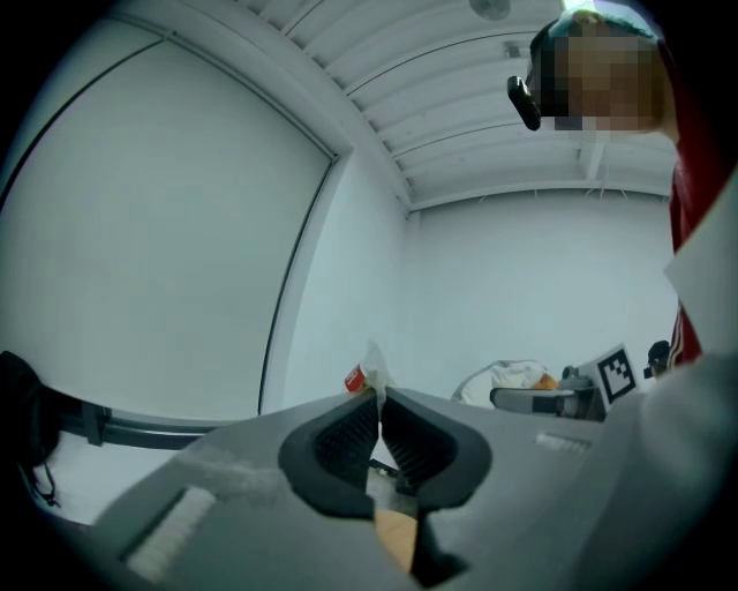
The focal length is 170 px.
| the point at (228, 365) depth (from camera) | 679 mm. |
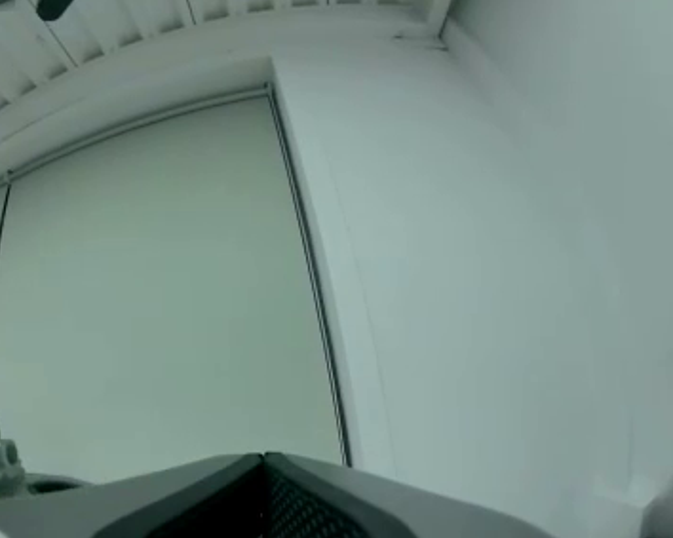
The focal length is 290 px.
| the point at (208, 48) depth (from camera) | 1235 mm. |
